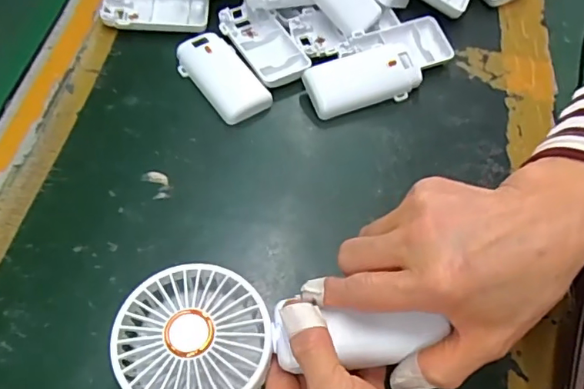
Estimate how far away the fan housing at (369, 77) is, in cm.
40.8
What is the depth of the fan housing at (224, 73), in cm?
42.0
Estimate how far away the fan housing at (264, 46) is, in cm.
43.7
